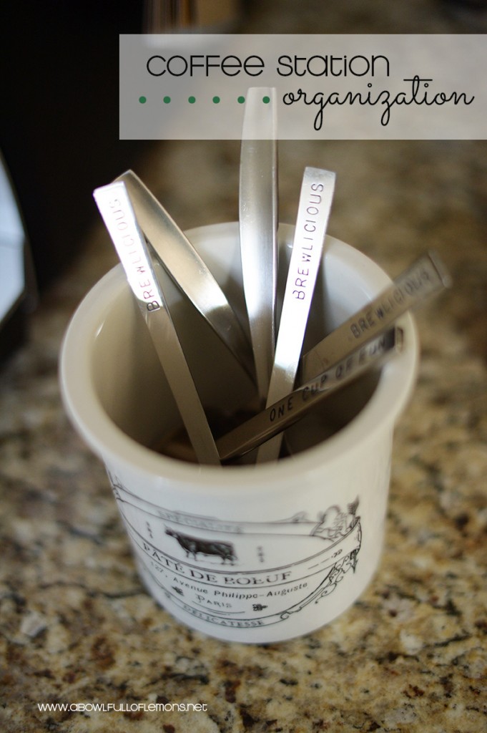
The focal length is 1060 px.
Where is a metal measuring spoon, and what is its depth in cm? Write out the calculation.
Position in the image: (259, 227)
Endpoints: (259, 87), (263, 404)
Apparent size = sqrt((263 - 259)**2 + (404 - 87)**2) = 317 px
Actual size ~ 9.5 cm
Distance from the camera = focal length * actual size / apparent size = 1060 * 9.5 / 317 = 31.8 cm
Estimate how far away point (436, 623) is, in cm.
33.9
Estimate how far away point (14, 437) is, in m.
0.402
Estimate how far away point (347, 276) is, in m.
0.310
